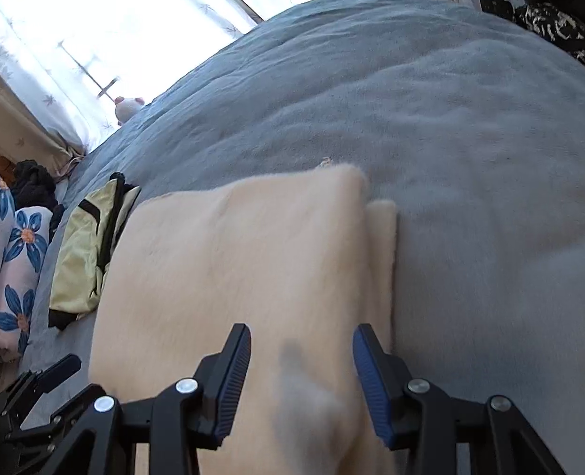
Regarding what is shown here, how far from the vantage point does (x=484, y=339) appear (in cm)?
14.6

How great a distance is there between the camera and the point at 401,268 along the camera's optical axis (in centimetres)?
20.3

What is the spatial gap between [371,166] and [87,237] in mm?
575

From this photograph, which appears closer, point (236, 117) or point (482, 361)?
point (482, 361)

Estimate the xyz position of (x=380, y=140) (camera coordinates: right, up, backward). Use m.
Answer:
(0.092, 0.104, -0.284)

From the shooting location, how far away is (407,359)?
166 millimetres

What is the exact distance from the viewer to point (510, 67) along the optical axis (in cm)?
24.7

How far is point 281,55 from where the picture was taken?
549 millimetres

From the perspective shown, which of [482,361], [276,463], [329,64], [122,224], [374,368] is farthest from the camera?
[122,224]

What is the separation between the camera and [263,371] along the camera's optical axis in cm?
15.0

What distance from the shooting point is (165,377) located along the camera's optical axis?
0.171 metres

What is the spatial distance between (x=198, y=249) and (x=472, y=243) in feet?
0.719

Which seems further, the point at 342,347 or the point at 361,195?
the point at 361,195

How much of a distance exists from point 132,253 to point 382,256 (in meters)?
0.244

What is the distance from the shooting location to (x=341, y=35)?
0.480 metres

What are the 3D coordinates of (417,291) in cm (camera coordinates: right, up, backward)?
(8.9, -3.7, -18.9)

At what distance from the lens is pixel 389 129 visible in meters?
0.287

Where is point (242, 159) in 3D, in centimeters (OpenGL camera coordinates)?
(-6.9, 10.8, -38.6)

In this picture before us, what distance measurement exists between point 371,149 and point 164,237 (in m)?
0.229

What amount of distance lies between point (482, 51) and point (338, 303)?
0.422 m

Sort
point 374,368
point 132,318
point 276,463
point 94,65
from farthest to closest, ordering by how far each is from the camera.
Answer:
point 94,65 → point 132,318 → point 276,463 → point 374,368

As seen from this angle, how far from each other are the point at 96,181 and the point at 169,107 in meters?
0.324

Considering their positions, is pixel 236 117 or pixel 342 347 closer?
pixel 342 347
